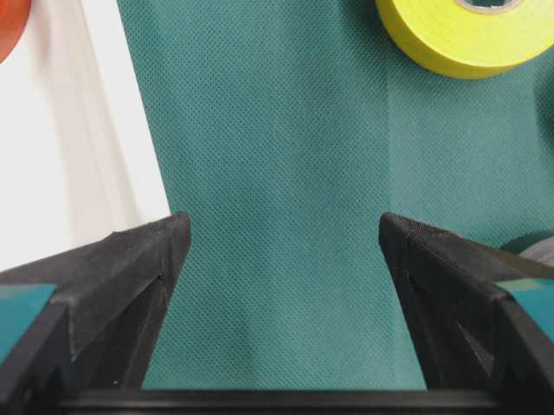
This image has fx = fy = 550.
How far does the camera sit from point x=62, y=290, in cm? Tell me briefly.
9.9 centimetres, roughly.
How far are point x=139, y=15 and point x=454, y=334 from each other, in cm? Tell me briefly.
~15.8 centimetres
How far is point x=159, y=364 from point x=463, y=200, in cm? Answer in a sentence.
It comes to 13.1 centimetres.
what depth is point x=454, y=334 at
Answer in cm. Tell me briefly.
Estimated at 12.9 centimetres.
